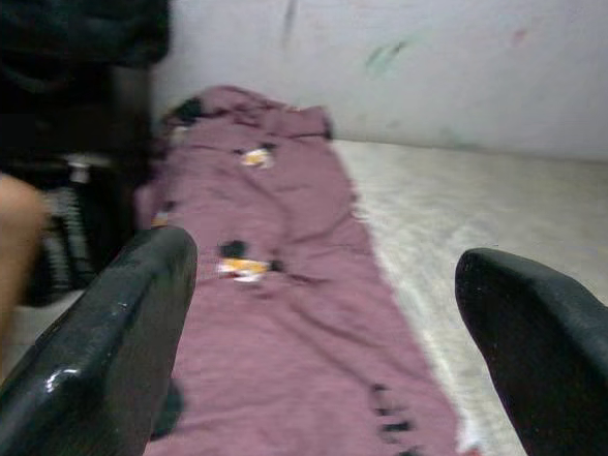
- front-most of the spot at pixel (302,21), the spot at pixel (444,224): the spot at pixel (444,224)
- range to the spot at pixel (165,185): 105.2 centimeters
- Euclidean distance the spot at pixel (150,390) to the spot at pixel (426,447): 49.5 centimeters
- the spot at pixel (24,146) observed depth: 95.9 centimeters
- dist the spot at pixel (24,146) to the spot at pixel (302,21): 82.3 centimeters
